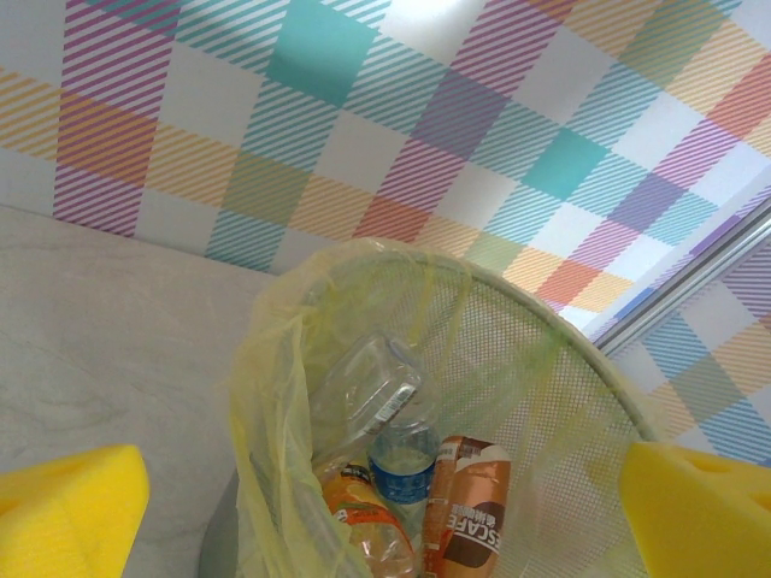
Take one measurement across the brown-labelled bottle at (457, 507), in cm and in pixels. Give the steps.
Actual span ≈ 5.5 cm
Endpoints: (428, 504), (503, 514)
Span in pixels = √((503 - 428)² + (514 - 504)²) = 76 px
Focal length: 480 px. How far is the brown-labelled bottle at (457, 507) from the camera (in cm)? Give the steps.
Depth = focal length · actual span / span in pixels = 480 · 5.5 / 76 = 34.7 cm
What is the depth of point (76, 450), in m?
0.401
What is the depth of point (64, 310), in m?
0.482
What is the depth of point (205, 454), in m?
0.450
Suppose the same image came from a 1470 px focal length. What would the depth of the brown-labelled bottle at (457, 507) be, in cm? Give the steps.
Depth = focal length · actual span / span in pixels = 1470 · 5.5 / 76 = 106.4 cm
